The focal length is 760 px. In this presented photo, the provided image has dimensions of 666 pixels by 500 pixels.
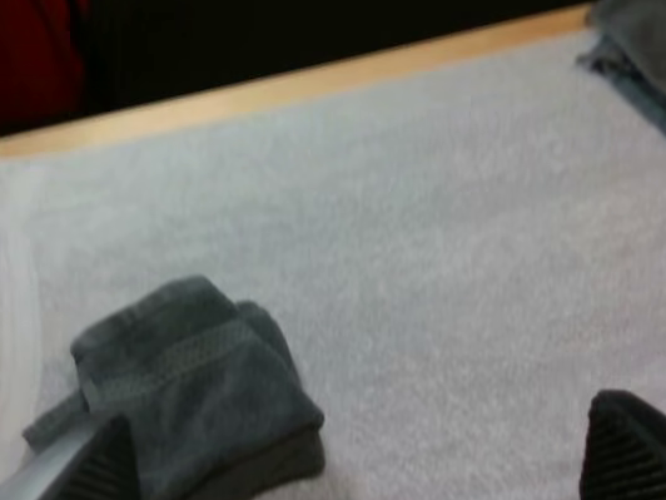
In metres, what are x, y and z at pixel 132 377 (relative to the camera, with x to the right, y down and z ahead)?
(-0.138, 0.088, 0.521)

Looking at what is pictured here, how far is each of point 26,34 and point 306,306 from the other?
801 mm

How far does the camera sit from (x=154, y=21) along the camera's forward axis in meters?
1.117

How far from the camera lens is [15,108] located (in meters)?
1.234

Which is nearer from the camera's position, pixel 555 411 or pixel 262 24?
pixel 555 411

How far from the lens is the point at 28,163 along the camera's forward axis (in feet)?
2.604

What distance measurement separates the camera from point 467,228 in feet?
2.135

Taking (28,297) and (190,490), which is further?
(28,297)

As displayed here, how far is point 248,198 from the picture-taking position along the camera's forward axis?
712 millimetres

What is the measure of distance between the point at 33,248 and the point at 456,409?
0.410m

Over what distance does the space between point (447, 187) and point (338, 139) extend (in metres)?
0.131

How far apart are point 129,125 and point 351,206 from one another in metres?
0.285

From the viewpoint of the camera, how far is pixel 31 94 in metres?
1.226

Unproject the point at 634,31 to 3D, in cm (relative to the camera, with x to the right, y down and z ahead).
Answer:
(30.3, -22.0, 78.2)

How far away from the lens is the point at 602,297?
0.579 metres

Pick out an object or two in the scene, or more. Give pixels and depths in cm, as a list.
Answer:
- folded towel [192, 390]: 50.8 cm

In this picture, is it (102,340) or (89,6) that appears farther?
(89,6)

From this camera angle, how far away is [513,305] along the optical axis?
1.920 ft
